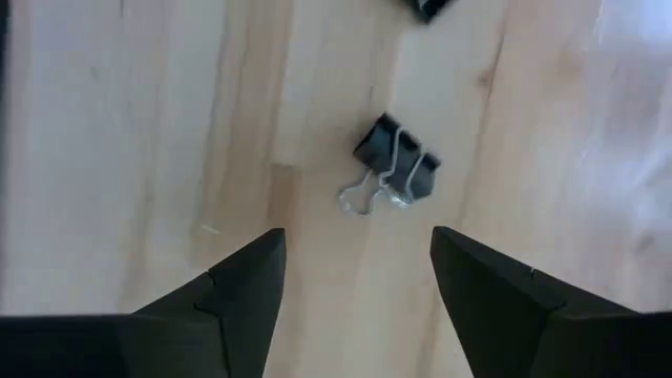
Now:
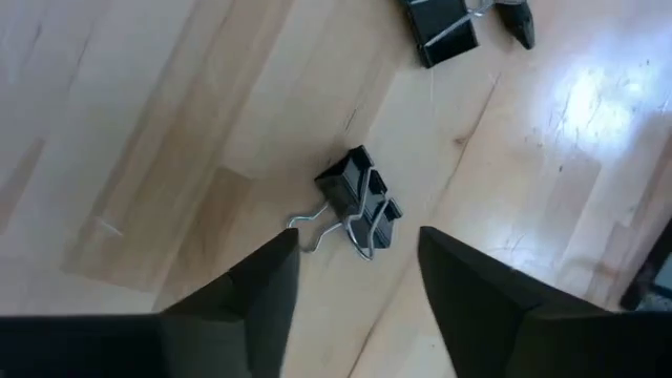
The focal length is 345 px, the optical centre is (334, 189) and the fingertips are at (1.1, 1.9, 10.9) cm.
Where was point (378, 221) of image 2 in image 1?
[414, 174]
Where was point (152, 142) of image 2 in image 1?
[220, 157]
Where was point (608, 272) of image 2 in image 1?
out of view
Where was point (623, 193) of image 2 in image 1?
out of view
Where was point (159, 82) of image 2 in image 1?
[213, 108]
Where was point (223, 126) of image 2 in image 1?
[266, 130]
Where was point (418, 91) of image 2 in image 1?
[427, 46]
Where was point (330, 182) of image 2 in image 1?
[366, 151]
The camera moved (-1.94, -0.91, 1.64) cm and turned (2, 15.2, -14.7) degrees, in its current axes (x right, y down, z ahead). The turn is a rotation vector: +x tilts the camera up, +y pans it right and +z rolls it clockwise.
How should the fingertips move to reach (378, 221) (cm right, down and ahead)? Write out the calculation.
Same point in image 1: (414, 174)
Lens distortion: small
Corrected for the turn = (414, 174) rotated by (-2, -15.2, 14.7) degrees = (322, 195)
Parallax in x = 322 − 378 = -56 px
Pixels from centre = 322 − 334 = -12 px
Depth = (focal length × move right − pixels from centre × move ahead) / parallax = (345 × (-1.94) − (-12) × 1.64) / (-56) = (-669.3 − (-19.68)) / (-56) = -649.62 / (-56) = 11.6 cm
Right of the camera = (x − centre x) × depth / focal length = (378 − 334) × 11.6 / 345 = 1.5 cm
Down from the camera = (y − centre y) × depth / focal length = (221 − 189) × 11.6 / 345 = 1.1 cm
From the fingertips = (right, down, depth) − fingertips = (1.5, 1.1, 11.6) − (1.1, 1.9, 10.9) = (0.4, -0.8, 0.7) cm
If I closed now, would that point be between the fingertips? maybe
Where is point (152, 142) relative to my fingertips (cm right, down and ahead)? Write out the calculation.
Same point in image 1: (220, 157)
Lens distortion: small
Corrected for the turn = (220, 157) rotated by (-2, -15.2, 14.7) degrees = (120, 121)
Parallax in x = 120 − 152 = -32 px
Pixels from centre = 120 − 334 = -214 px
Depth = (focal length × move right − pixels from centre × move ahead) / parallax = (345 × (-1.94) − (-214) × 1.64) / (-32) = (-669.3 − (-350.96)) / (-32) = -318.34 / (-32) = 9.9 cm
Right of the camera = (x − centre x) × depth / focal length = (152 − 334) × 9.9 / 345 = -5.2 cm
Down from the camera = (y − centre y) × depth / focal length = (142 − 189) × 9.9 / 345 = -1.3 cm
From the fingertips = (right, down, depth) − fingertips = (-5.2, -1.3, 9.9) − (1.1, 1.9, 10.9) = (-6.3, -3.2, -1.0) cm
If I closed now, would that point be between the fingertips? no
